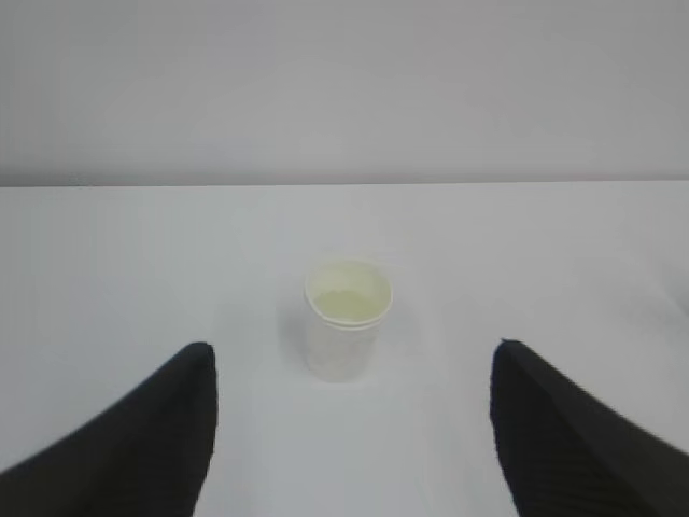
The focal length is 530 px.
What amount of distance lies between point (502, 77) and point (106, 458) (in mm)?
641

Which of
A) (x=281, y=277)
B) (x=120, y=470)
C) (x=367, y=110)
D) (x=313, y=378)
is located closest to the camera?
(x=120, y=470)

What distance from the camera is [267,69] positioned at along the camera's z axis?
0.580m

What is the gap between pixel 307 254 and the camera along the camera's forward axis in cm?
56.8

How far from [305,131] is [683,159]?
0.562m

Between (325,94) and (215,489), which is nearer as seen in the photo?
(215,489)

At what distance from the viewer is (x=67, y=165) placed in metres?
0.629

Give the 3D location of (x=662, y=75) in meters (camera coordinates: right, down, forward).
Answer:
(0.397, -0.206, 0.667)

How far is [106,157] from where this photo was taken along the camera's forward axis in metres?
0.630

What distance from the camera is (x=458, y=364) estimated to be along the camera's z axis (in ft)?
1.567

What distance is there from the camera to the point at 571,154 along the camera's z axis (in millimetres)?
739

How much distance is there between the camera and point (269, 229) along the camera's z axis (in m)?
0.593

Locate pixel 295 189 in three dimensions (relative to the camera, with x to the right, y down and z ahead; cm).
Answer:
(-6.1, -6.5, 65.8)

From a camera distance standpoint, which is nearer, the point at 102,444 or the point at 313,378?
the point at 102,444

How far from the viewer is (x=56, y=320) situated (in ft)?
1.517

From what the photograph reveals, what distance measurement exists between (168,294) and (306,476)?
0.217m

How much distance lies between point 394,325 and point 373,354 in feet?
0.141
